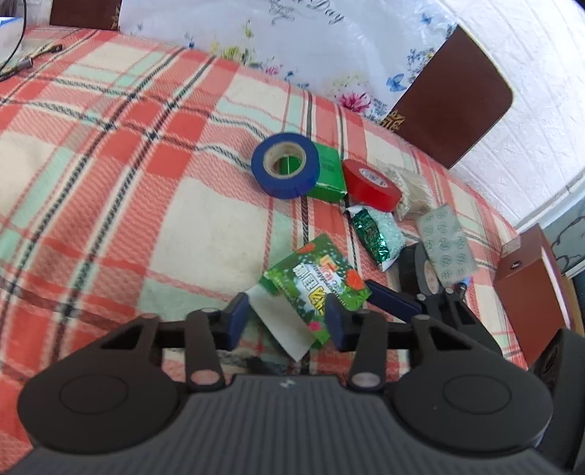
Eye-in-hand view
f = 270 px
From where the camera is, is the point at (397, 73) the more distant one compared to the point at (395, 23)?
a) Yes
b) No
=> a) Yes
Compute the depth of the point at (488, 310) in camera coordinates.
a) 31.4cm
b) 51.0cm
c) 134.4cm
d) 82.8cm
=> a) 31.4cm
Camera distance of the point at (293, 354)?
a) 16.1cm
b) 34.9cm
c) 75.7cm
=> a) 16.1cm
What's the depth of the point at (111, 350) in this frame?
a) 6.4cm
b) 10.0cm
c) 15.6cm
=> a) 6.4cm
